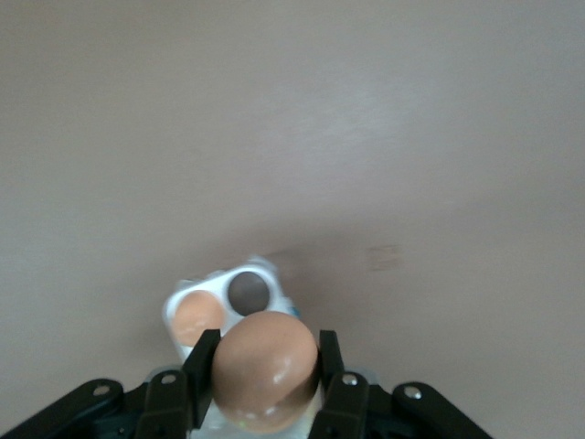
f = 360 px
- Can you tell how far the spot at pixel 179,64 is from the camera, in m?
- That's 0.318 m.
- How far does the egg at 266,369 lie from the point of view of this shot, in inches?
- The depth is 5.2 in.
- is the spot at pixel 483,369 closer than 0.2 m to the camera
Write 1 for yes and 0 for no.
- 0
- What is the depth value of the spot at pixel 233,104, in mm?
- Somewhere near 321 mm.
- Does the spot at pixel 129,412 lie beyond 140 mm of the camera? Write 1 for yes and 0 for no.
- 0
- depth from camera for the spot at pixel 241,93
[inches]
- Around 12.6 in.
